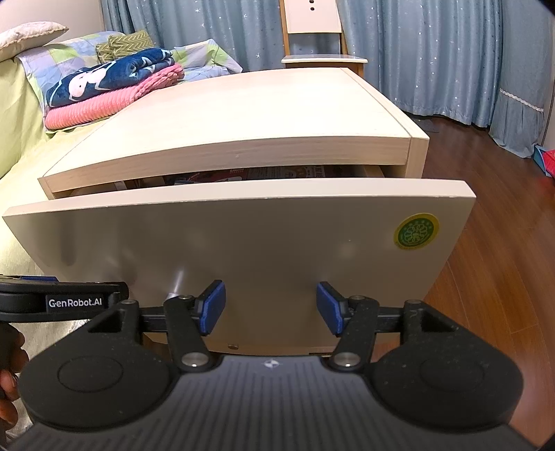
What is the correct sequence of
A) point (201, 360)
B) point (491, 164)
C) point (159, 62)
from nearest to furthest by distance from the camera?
point (201, 360) → point (159, 62) → point (491, 164)

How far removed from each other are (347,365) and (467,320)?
2.282ft

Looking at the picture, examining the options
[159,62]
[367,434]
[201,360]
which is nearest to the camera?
[367,434]

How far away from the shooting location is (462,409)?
0.108 ft

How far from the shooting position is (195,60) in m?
0.719

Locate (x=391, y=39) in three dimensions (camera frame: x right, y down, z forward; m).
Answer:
(0.657, -1.106, 1.132)

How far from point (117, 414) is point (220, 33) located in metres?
1.710

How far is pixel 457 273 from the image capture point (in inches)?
24.83

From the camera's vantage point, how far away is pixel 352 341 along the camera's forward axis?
6.7 centimetres

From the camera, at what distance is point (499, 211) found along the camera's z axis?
31.58 inches

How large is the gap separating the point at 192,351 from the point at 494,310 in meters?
0.798

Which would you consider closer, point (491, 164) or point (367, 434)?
point (367, 434)

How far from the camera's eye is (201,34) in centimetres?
118.4

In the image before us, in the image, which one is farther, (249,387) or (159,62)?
(159,62)

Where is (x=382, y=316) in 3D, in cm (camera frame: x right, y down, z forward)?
(3.8, 3.2, 8.7)

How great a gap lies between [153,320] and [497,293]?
850mm

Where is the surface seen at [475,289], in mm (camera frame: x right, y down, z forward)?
(562, 175, 582)

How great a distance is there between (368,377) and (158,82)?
0.667 meters

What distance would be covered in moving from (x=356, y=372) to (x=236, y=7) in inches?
67.57

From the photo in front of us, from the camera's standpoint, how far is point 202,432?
0.115 feet

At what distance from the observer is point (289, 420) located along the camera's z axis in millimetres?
39

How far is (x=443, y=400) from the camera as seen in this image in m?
0.037
